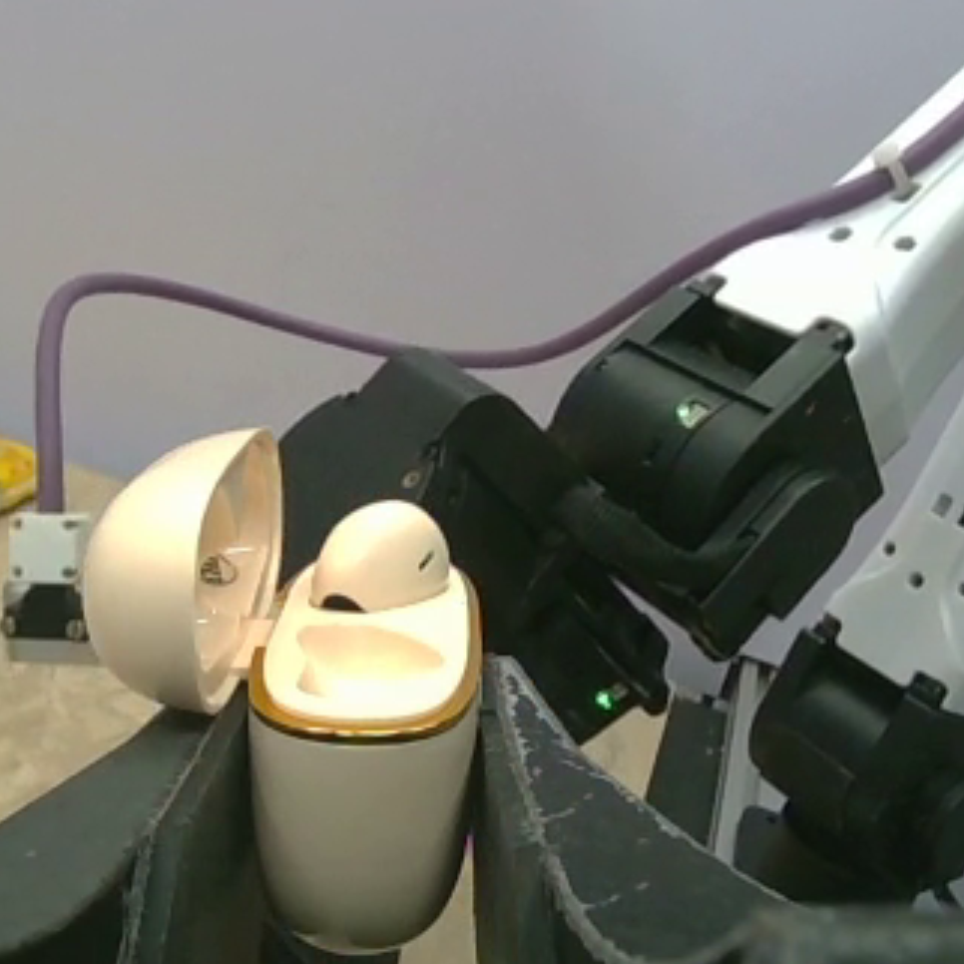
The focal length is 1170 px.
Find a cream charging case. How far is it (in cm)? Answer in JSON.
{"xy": [360, 699], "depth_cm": 10.9}
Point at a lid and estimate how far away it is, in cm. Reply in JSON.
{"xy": [187, 546], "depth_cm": 10.5}
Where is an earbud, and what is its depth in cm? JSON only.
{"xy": [387, 555], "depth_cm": 12.8}
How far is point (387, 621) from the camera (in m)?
0.123
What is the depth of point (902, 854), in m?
0.442
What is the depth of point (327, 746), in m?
0.104
